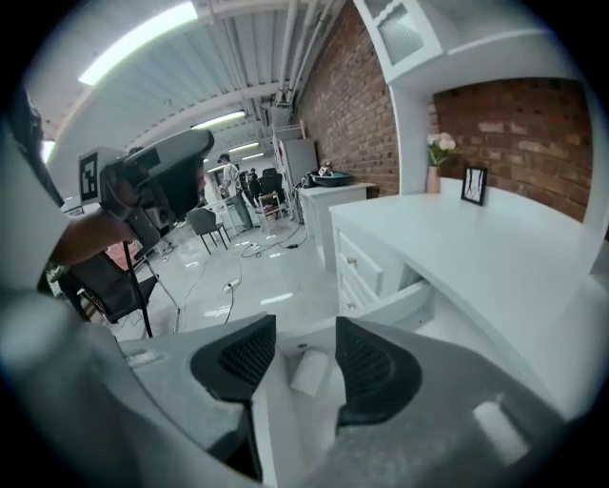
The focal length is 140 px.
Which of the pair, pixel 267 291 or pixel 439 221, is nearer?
pixel 439 221

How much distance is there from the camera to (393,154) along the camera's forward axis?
0.877 m

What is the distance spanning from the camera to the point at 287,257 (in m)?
1.772

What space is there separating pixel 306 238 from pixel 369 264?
72.39 inches

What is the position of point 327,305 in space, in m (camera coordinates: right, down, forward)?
(0.165, 0.462, 1.029)

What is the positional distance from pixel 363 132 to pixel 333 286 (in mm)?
1442

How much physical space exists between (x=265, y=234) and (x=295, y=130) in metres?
2.462

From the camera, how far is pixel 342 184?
1275mm

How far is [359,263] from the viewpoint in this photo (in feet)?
1.346

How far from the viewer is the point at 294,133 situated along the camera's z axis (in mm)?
2827

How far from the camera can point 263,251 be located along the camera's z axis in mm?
2069

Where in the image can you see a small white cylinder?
(310,372)

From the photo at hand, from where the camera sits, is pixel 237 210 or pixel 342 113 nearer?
pixel 342 113

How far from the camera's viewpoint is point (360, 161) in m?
1.329

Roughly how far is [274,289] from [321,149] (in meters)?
2.351

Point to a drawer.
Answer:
(410, 301)

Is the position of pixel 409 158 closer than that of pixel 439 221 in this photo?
No

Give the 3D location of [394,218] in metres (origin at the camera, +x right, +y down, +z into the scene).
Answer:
(0.257, -0.074, 0.376)

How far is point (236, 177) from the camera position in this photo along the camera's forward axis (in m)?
2.631
